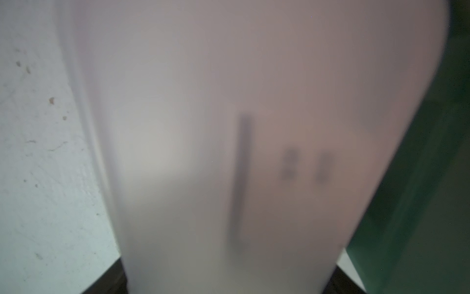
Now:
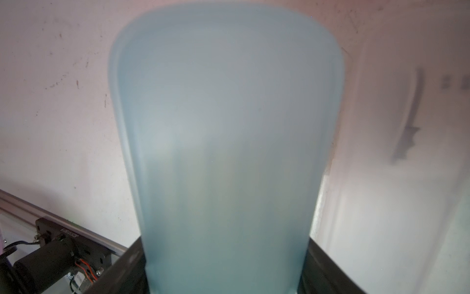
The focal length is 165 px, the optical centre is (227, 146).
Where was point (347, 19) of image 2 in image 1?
out of view
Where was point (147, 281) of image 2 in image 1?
on the gripper
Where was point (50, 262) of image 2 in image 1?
out of view
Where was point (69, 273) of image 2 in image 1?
out of view
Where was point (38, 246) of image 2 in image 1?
out of view
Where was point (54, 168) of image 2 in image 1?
out of view
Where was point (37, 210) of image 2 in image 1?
out of view
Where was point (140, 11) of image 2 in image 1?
out of view
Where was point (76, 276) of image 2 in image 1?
out of view
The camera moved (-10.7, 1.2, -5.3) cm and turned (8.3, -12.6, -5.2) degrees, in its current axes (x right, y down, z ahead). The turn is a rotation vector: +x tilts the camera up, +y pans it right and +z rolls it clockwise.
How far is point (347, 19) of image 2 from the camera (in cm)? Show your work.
In image 1: out of view, so can't triangulate
Depth ≈ 12.8 cm
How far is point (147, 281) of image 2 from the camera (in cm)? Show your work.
In image 1: it moves with the camera, so can't triangulate
Depth ≈ 6.1 cm
